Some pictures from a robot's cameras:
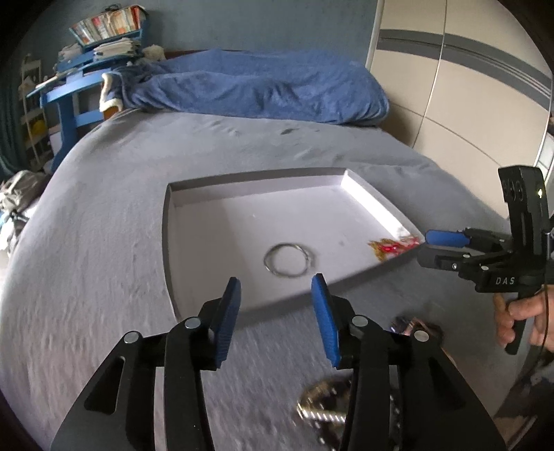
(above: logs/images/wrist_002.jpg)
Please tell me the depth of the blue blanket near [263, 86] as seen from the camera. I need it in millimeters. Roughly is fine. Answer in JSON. {"estimate_mm": 779}
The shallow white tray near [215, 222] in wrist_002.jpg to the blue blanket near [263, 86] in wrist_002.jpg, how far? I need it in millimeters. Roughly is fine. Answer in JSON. {"estimate_mm": 804}
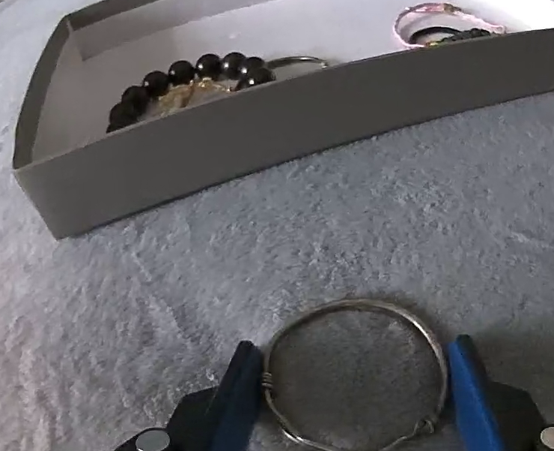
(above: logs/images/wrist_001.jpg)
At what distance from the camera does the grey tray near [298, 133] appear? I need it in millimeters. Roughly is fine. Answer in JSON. {"estimate_mm": 167}
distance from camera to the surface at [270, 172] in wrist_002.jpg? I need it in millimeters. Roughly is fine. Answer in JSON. {"estimate_mm": 296}
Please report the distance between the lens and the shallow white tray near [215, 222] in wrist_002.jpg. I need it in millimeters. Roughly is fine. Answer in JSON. {"estimate_mm": 252}
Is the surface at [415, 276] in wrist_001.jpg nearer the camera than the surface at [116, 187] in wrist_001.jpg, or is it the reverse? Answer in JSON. {"estimate": "surface at [415, 276] in wrist_001.jpg"}
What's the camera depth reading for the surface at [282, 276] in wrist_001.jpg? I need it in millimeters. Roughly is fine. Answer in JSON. {"estimate_mm": 139}
